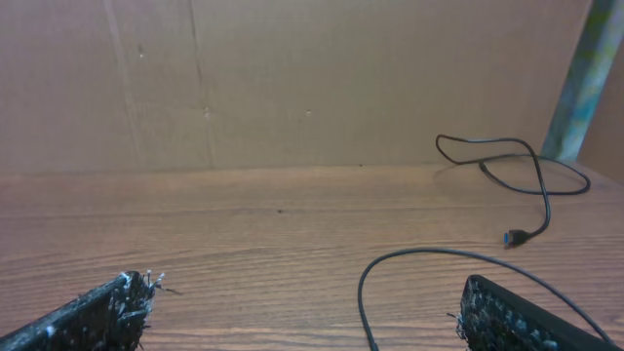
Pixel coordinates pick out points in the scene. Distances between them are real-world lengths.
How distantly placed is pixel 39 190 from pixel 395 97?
67.5cm

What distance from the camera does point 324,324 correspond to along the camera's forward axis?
30.1cm

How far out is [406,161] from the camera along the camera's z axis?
0.65 m

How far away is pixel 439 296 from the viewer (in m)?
0.33

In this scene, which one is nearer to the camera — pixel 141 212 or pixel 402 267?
pixel 402 267

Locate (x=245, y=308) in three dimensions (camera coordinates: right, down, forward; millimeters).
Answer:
(-65, 137, 321)

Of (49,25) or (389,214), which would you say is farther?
(49,25)

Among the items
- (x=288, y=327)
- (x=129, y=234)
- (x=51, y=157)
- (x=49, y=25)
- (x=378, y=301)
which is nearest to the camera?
(x=288, y=327)

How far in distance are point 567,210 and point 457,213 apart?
0.548 ft

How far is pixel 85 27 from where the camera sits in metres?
0.53

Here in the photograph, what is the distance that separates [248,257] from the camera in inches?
15.40

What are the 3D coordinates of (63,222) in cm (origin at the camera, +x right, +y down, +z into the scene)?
(-36.8, 7.3, 47.0)

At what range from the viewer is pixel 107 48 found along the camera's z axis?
0.55 meters

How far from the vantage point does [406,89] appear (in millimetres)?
588

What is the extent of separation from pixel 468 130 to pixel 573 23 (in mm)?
239

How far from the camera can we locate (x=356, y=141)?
628mm

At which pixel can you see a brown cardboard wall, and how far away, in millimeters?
(292, 78), 575 millimeters

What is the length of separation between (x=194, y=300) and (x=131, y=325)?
0.897 feet
